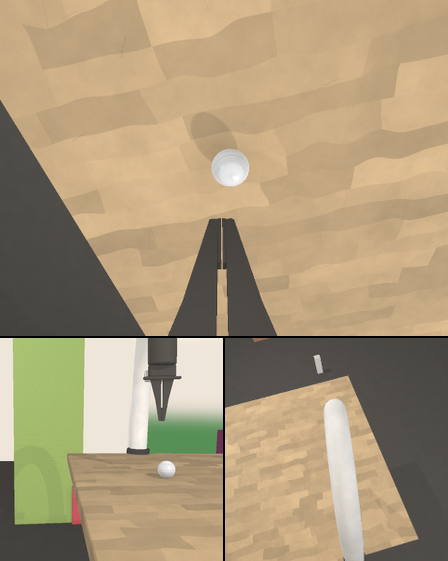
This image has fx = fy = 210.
* **the ball seen at (230, 167) depth (millimetres):** 223
* **the spot at pixel (103, 168) depth (millimetres):** 260
* **the spot at pixel (32, 217) depth (millimetres):** 1041
* **the spot at pixel (228, 74) depth (millimetres):** 224
* **the spot at pixel (166, 183) depth (millimetres):** 273
* **the spot at pixel (280, 138) depth (millimetres):** 255
* **the spot at pixel (82, 328) camera distance (millimetres):** 1419
* **depth reading for the spot at pixel (337, 307) (millimetres):** 396
